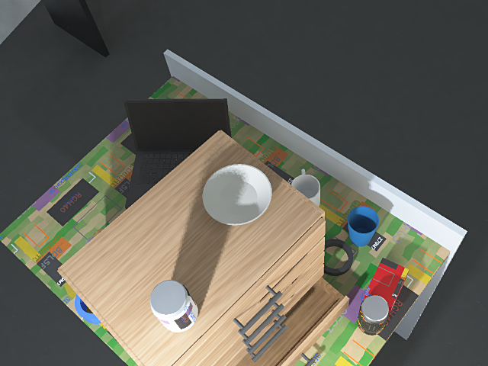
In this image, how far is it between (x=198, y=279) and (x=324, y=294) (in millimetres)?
490

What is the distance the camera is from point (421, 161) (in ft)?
8.902

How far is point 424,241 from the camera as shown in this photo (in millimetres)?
1531

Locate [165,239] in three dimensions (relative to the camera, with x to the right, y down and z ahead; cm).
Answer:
(-16.6, 12.0, 116.2)

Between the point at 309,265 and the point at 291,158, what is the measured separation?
514mm

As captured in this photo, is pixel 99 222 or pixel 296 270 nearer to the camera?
pixel 296 270

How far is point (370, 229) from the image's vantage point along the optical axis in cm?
153.5

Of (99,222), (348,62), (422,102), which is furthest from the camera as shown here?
(348,62)

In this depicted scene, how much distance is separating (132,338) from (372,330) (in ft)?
2.044

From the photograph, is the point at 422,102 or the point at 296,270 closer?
the point at 296,270

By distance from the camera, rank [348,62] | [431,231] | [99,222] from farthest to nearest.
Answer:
1. [348,62]
2. [99,222]
3. [431,231]

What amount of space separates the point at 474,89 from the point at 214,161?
2.128m

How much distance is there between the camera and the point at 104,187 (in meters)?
1.740

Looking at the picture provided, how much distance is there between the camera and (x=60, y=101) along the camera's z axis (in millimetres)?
3174

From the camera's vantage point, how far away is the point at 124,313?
1.090 m

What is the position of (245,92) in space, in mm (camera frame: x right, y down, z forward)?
(6, -500, 3056)

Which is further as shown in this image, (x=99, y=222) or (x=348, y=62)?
(x=348, y=62)

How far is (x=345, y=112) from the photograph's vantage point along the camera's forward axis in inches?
114.66

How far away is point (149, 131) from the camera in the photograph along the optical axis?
1722 mm

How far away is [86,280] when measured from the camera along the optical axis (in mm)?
1135

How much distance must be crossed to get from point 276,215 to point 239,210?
0.262ft

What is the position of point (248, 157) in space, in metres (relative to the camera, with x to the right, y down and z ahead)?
(0.011, -0.058, 1.242)

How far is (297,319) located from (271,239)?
407 mm
